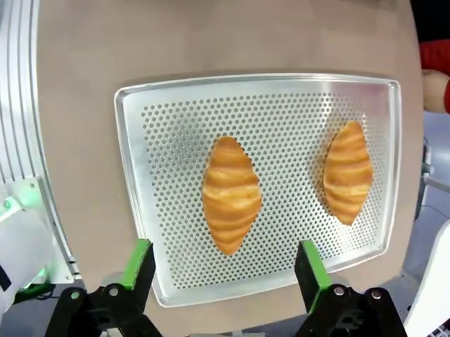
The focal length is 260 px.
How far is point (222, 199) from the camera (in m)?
0.274
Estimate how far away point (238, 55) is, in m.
0.284
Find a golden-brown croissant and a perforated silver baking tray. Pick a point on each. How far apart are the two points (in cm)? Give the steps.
Golden-brown croissant: at (231, 194), depth: about 27.4 cm
Perforated silver baking tray: at (176, 126), depth: about 29.1 cm
Gap across the image: about 10.0 cm
Depth gap = 29.1 - 27.4 = 1.7 cm
Distance = sqrt(gap across the image^2 + depth gap^2) = sqrt(10.0^2 + 1.7^2) = 10.1 cm
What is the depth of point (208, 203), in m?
0.284
